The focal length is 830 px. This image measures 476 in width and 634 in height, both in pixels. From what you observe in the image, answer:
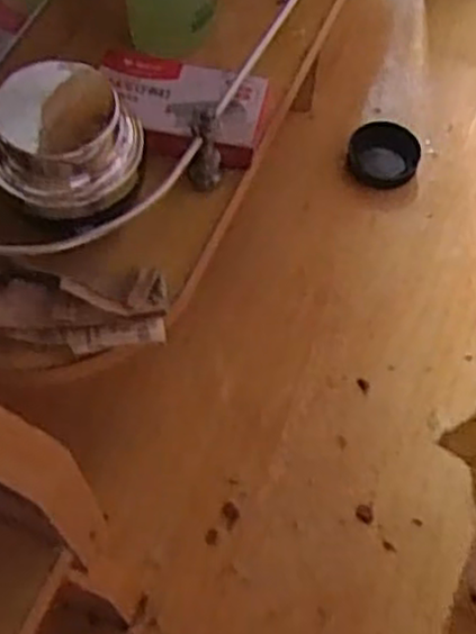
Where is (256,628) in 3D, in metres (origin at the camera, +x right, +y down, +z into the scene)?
(0.008, 0.126, 0.348)

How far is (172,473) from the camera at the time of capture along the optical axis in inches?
14.63

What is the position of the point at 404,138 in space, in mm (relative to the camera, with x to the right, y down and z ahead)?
(93, -100, 451)

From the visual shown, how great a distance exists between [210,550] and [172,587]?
0.021 metres

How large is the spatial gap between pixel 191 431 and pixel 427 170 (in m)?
0.200

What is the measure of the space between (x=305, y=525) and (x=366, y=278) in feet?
0.423

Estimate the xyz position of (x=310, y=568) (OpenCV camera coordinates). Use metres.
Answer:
(0.031, 0.106, 0.358)

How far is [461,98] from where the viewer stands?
47.6 centimetres

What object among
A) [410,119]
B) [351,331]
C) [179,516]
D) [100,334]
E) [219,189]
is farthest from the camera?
[410,119]

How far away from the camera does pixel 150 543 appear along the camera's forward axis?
0.359 m

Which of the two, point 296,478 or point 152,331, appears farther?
point 296,478

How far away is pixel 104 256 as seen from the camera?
0.302 m

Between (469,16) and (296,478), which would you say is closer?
(296,478)

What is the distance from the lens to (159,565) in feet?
1.169

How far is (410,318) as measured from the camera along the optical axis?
41.1 centimetres

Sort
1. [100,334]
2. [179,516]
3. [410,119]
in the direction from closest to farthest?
[100,334]
[179,516]
[410,119]

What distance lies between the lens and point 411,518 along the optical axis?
0.367 m

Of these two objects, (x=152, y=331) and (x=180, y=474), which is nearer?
(x=152, y=331)

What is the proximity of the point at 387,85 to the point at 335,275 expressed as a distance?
13.4 centimetres

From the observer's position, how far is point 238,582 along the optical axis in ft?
1.166

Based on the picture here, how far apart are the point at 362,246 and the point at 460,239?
0.173 ft

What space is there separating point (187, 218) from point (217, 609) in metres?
0.162

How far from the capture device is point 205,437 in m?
0.380
